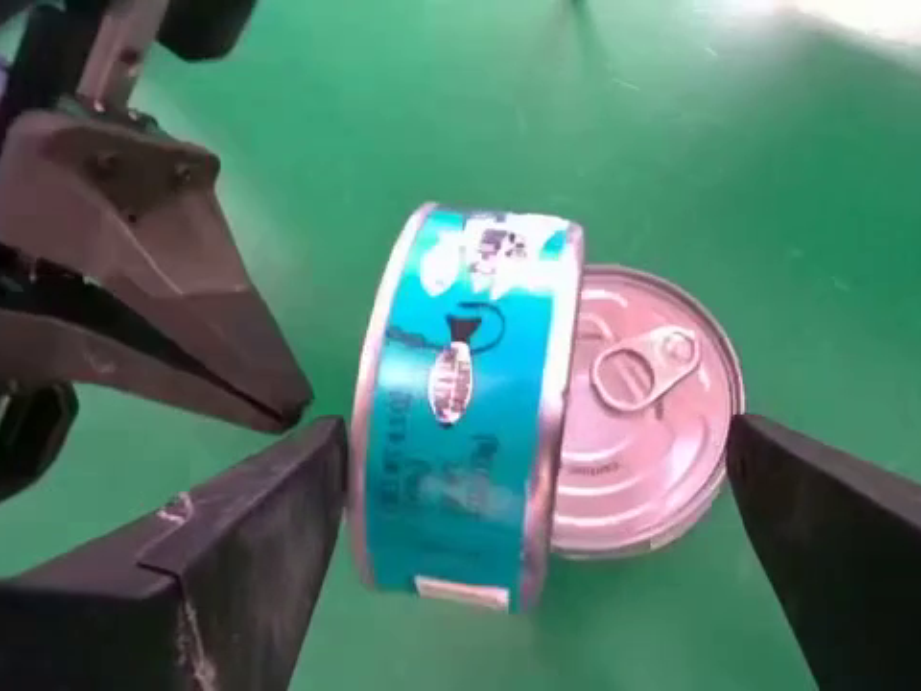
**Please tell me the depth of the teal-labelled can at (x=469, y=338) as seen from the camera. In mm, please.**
102

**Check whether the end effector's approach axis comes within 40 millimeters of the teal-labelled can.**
Yes.

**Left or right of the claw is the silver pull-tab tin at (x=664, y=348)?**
right

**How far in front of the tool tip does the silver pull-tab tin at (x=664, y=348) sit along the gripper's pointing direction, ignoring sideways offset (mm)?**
74

